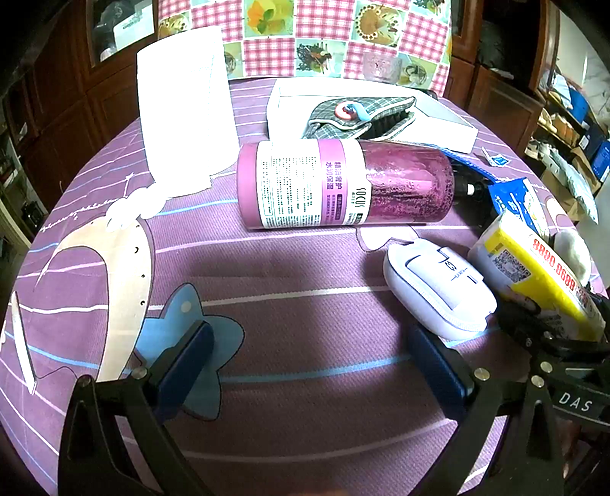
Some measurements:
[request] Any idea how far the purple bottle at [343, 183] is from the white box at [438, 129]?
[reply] Best guess: 20.9 centimetres.
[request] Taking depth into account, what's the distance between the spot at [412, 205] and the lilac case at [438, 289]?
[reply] Looks like 5.8 centimetres.
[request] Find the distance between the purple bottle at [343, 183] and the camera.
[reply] I'd say 12.1 centimetres.
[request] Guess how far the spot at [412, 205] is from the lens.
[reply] Somewhere near 13.2 centimetres.
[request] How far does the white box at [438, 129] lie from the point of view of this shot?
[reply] I'd estimate 22.5 centimetres.
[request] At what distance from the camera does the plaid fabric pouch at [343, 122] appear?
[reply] It's 17.0 centimetres away.
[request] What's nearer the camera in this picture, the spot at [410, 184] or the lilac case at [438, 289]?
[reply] The lilac case at [438, 289], by the look of it.
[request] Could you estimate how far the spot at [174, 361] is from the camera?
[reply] Maybe 7.3 centimetres.
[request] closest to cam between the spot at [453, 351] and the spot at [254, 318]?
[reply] Pretty sure it's the spot at [453, 351].
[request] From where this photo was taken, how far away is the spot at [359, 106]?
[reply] Close to 15.5 centimetres.
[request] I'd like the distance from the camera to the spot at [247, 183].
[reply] The depth is 11.8 centimetres.
